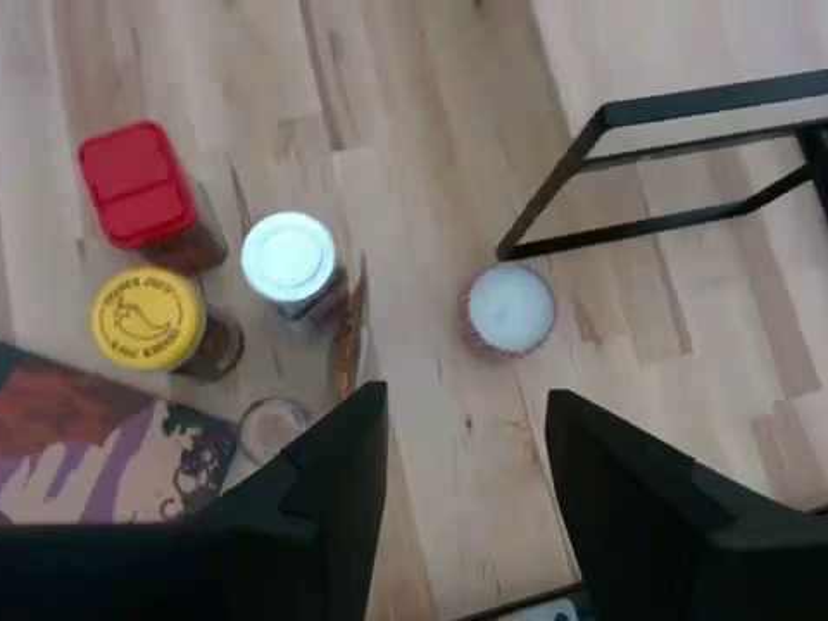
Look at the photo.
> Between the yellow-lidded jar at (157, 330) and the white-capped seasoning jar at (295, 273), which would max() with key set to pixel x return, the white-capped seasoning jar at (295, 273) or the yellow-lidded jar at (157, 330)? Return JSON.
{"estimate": "the white-capped seasoning jar"}
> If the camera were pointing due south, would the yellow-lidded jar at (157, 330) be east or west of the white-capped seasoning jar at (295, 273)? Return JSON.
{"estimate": "east"}
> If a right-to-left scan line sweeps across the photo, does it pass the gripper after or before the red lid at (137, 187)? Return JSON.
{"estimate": "before"}
